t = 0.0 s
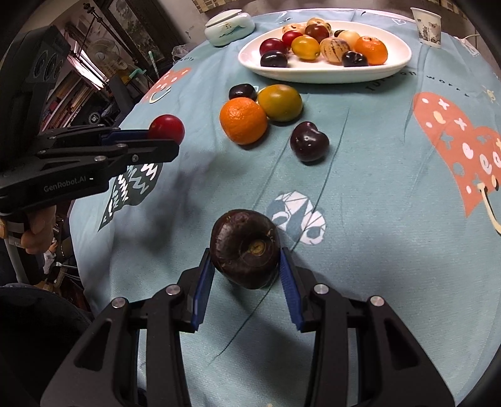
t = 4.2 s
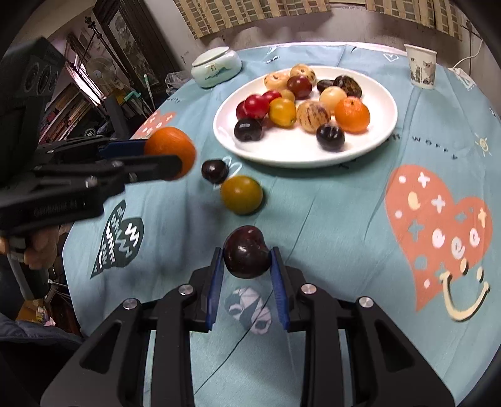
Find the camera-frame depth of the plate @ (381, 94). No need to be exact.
19 cm.
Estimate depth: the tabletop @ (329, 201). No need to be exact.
17 cm.
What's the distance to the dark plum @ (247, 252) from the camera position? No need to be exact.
10 cm.
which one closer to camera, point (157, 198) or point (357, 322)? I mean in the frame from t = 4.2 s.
Point (357, 322).
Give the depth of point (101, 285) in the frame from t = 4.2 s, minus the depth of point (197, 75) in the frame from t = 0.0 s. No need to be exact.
-10 cm.
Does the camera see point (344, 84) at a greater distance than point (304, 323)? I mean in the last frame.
Yes.
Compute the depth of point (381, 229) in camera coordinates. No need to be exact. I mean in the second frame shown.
14 cm.
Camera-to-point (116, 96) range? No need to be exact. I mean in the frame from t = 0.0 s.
151 cm.
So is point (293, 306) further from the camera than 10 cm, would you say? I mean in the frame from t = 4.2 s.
No.
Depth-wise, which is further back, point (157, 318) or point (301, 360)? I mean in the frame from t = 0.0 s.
Point (301, 360).
